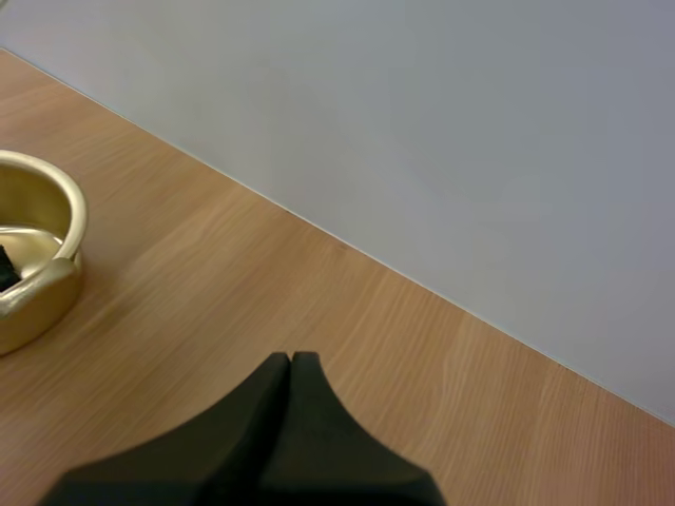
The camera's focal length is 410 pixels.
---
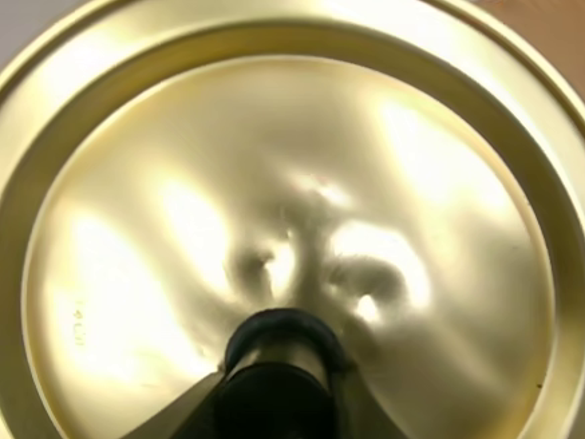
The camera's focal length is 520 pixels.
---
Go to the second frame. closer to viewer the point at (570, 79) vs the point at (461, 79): the point at (461, 79)
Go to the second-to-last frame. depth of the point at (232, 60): 33.4 cm
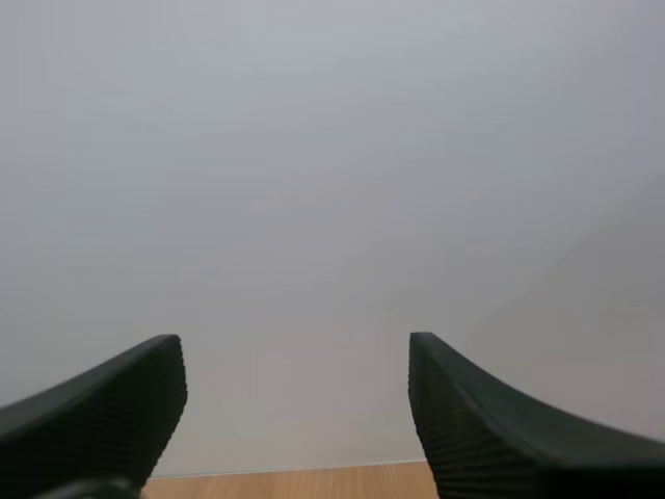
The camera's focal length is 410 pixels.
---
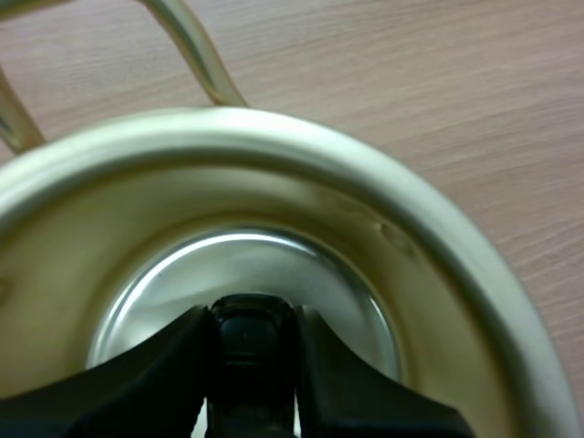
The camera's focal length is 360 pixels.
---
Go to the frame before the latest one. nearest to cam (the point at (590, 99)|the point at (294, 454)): the point at (590, 99)
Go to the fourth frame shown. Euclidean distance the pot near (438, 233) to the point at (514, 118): 10.1 cm
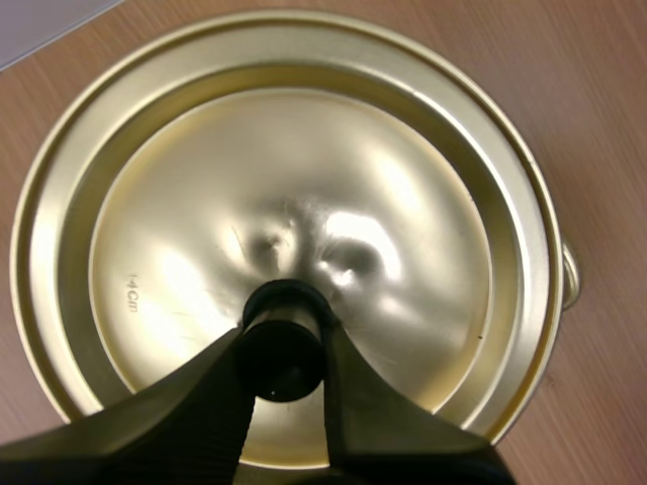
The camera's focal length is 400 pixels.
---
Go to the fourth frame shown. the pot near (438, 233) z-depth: 8.0 cm
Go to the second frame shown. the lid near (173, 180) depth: 15.4 cm
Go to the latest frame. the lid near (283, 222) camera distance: 15.1 cm
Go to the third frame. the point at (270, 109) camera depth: 36.7 cm
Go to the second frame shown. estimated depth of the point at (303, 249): 15.0 cm
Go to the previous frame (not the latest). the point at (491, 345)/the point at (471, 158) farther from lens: the point at (471, 158)
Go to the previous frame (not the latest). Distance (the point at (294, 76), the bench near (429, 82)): 5.8 cm
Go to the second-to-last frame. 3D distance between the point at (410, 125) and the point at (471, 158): 2.9 cm
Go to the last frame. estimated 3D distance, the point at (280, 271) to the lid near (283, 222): 1.9 cm
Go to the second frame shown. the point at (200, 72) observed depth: 15.4 cm
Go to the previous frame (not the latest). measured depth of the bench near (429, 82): 15.0 cm
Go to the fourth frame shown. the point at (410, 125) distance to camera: 14.9 cm
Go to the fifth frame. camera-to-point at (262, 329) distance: 10.4 cm
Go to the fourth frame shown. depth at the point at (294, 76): 15.3 cm
